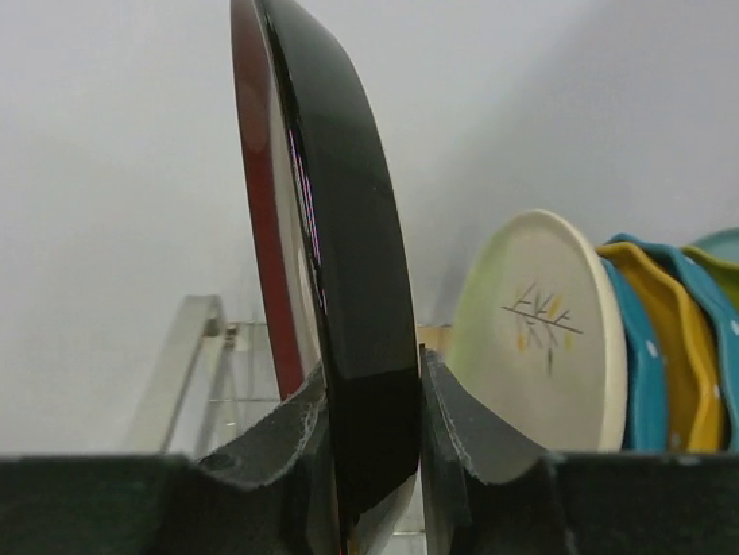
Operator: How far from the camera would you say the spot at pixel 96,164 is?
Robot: 376 mm
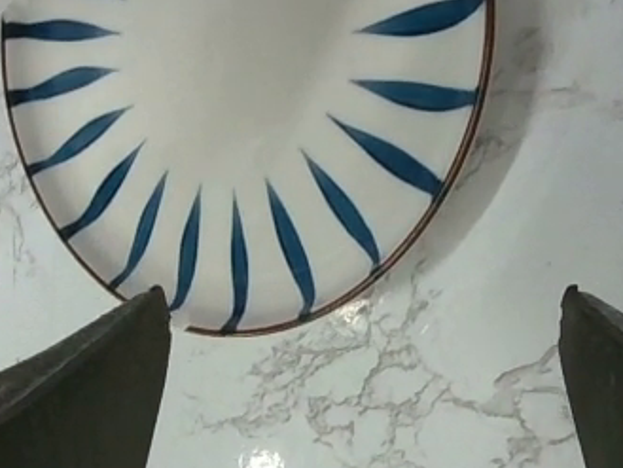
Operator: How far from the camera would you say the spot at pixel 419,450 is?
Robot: 246 mm
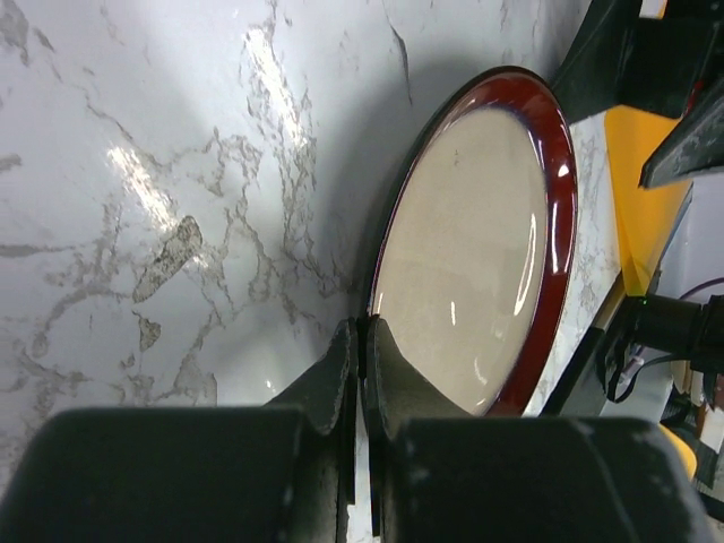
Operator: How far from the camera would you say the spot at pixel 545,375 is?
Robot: 368 mm
